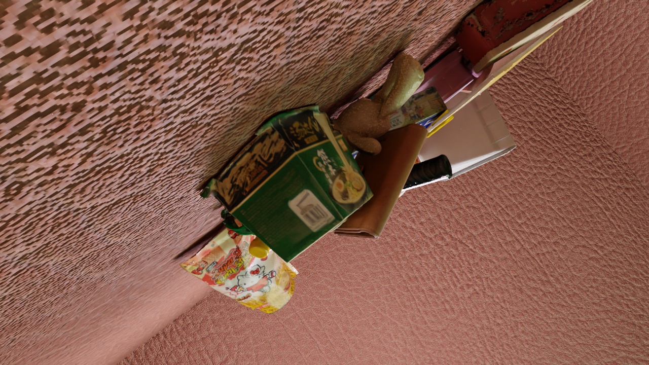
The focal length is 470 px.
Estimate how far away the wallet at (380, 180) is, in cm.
52.4
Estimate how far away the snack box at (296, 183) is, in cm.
44.2
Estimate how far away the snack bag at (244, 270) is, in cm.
76.0
